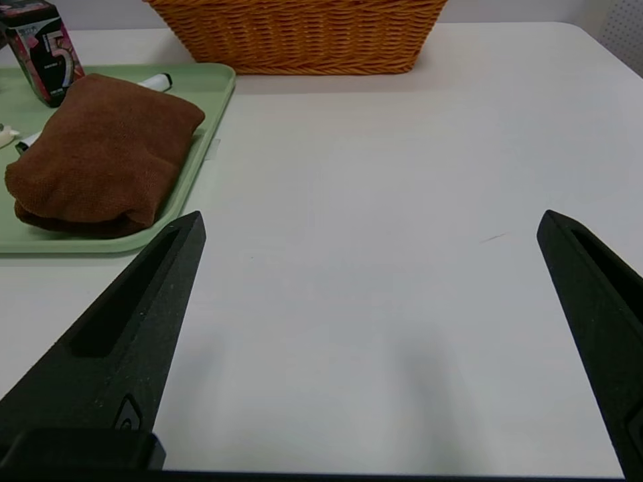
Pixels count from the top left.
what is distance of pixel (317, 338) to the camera 0.206 m
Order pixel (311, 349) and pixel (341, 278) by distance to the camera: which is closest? pixel (311, 349)
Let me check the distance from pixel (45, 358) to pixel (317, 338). 0.140 m
